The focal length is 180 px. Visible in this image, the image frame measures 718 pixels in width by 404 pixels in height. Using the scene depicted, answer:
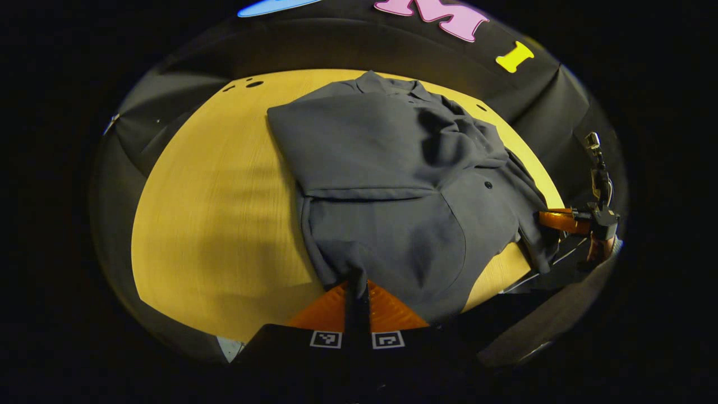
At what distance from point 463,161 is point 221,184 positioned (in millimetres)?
306

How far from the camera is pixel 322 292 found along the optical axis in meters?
0.15

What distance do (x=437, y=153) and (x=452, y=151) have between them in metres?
0.02

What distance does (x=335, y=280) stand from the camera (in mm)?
147

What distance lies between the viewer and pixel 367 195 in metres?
0.18

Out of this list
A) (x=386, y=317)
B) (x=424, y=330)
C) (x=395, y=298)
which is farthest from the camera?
(x=395, y=298)

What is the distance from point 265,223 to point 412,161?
18.7 centimetres

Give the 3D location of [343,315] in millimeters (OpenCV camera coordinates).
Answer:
(-9, 74, 90)

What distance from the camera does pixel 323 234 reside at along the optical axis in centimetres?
16.8

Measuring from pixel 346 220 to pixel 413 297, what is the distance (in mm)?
108

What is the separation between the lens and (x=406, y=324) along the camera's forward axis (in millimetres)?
77

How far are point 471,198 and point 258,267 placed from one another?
27.8 centimetres

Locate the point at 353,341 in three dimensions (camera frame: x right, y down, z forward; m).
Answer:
(-0.002, 0.068, 0.058)

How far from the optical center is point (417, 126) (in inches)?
8.64

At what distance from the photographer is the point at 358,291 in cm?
12.0

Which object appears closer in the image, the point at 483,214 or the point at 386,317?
the point at 386,317

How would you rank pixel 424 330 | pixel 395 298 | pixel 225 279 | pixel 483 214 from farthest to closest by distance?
pixel 483 214 > pixel 225 279 > pixel 395 298 > pixel 424 330

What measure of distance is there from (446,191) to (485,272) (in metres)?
0.13

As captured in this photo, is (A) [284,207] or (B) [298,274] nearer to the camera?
(B) [298,274]

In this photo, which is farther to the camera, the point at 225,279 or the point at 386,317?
the point at 225,279

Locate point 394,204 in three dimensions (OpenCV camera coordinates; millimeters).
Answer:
(40, -2, 192)

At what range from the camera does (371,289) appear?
121 mm

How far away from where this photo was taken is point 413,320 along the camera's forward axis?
80 millimetres
